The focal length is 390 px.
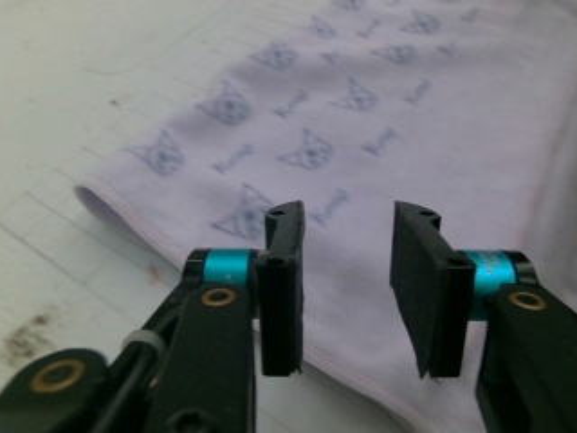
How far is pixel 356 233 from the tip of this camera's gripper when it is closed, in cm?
7.7

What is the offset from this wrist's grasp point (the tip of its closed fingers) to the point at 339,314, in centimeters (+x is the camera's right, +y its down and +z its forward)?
(0.6, 3.4, 5.0)

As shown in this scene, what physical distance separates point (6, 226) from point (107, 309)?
79 millimetres

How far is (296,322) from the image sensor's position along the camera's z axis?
0.078 metres

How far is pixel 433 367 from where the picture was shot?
0.076 meters

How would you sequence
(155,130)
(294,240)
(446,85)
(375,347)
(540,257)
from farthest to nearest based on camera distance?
1. (446,85)
2. (155,130)
3. (540,257)
4. (375,347)
5. (294,240)

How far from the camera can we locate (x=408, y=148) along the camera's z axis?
22.0cm

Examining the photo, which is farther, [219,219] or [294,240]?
[219,219]

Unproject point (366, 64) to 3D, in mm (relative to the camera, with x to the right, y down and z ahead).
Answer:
(55, -107, 271)

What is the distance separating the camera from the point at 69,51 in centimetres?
30.2

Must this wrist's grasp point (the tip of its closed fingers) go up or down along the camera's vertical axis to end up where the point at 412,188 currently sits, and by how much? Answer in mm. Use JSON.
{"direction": "up", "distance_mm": 22}

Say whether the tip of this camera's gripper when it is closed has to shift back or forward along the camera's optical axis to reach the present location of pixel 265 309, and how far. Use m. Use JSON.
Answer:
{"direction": "back", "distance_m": 0.036}

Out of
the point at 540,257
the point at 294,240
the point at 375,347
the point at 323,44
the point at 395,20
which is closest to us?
the point at 294,240

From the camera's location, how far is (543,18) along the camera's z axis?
29.6 centimetres

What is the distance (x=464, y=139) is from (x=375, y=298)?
0.383ft

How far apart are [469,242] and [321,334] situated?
0.084 m

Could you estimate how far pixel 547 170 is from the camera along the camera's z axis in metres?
0.204

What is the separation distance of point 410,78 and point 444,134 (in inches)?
2.22

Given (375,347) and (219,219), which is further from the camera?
(219,219)

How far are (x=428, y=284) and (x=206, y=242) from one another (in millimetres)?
131

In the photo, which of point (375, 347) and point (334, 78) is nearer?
point (375, 347)

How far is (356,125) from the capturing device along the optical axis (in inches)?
9.22

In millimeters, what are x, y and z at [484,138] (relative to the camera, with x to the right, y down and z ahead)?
(114, -46, 222)

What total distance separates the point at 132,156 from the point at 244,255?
151 mm

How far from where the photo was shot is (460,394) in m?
0.127

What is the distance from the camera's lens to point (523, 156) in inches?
8.34

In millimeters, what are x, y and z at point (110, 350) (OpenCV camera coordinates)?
(-72, 54, 162)
